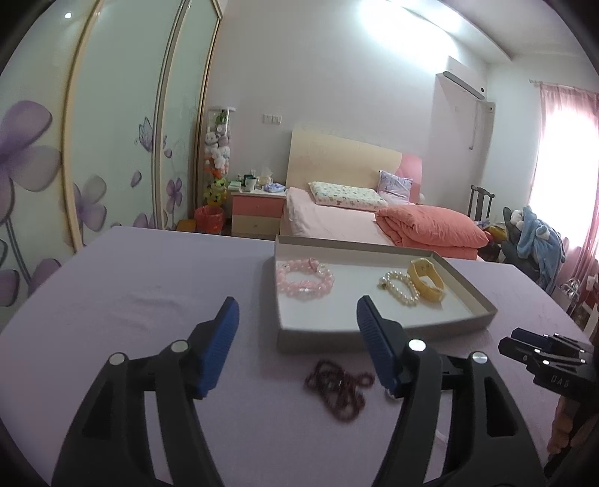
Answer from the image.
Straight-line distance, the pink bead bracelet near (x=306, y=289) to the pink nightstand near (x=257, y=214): 1.70 m.
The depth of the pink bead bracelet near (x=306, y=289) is 0.29 m.
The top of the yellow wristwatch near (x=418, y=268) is 0.04 m above the work surface.
